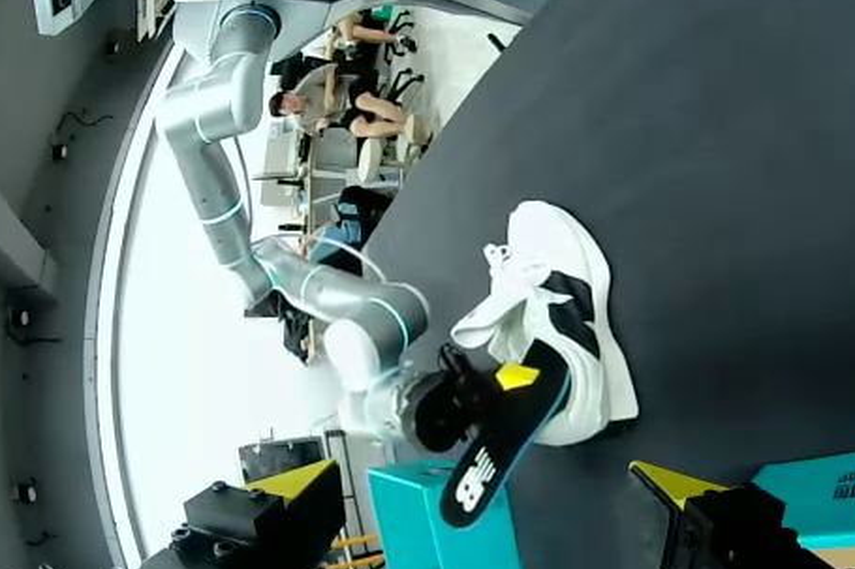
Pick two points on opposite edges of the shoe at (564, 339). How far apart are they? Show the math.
Physical size ≈ 25.1 cm
Endpoints: (487, 246), (629, 417)
Apparent size = √((629 − 487)² + (417 − 246)²) = 222 px
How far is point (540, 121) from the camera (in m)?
0.502
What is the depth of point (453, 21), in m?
2.301
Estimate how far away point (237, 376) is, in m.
2.719
